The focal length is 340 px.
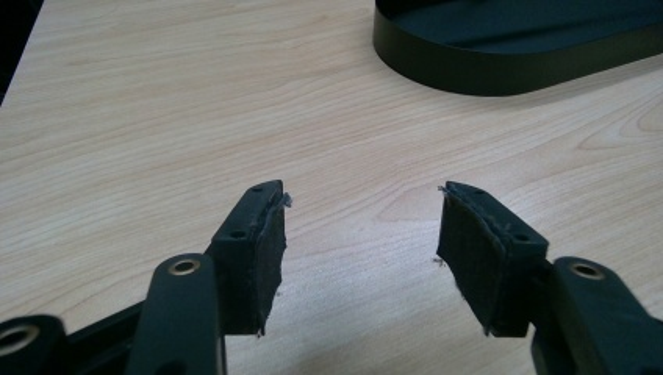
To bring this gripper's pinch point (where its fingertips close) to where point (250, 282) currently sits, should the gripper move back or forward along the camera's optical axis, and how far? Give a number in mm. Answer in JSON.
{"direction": "back", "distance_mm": 40}

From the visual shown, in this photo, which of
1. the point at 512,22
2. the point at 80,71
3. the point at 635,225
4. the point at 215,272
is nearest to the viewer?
the point at 215,272

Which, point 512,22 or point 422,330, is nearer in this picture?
point 422,330

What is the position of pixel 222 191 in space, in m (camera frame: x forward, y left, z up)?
(0.177, 0.057, -0.002)

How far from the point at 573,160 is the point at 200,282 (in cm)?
20.4

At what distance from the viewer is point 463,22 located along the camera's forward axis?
11.49 inches

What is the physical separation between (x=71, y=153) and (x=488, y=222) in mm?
224

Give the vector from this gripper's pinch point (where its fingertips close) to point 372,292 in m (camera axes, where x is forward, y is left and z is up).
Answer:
(0.027, -0.007, -0.036)

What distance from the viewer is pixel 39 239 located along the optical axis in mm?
159

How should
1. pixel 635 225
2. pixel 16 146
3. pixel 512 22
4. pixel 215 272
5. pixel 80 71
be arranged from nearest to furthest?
pixel 215 272 → pixel 635 225 → pixel 16 146 → pixel 80 71 → pixel 512 22

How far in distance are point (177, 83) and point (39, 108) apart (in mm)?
89

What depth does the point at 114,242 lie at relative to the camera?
0.16 m

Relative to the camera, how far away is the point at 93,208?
0.559ft

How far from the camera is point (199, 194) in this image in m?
0.18

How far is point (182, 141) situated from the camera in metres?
0.20

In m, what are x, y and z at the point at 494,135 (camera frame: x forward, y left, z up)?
(0.202, -0.097, 0.032)

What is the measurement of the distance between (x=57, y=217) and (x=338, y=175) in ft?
0.47

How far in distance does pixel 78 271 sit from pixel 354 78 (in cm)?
19.6

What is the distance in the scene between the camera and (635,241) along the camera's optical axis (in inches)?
6.06

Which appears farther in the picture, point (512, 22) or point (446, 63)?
point (512, 22)

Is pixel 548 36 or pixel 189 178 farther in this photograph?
pixel 548 36

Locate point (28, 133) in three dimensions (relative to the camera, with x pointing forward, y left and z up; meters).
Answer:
(0.210, 0.189, 0.034)

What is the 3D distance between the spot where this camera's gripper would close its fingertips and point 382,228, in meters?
0.05

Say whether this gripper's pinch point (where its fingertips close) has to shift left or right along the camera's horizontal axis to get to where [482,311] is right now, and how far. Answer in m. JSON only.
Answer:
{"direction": "right", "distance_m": 0.026}

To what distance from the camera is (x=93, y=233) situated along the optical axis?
161 millimetres

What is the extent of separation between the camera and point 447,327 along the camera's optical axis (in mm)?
131

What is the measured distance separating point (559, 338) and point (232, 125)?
19.3 cm
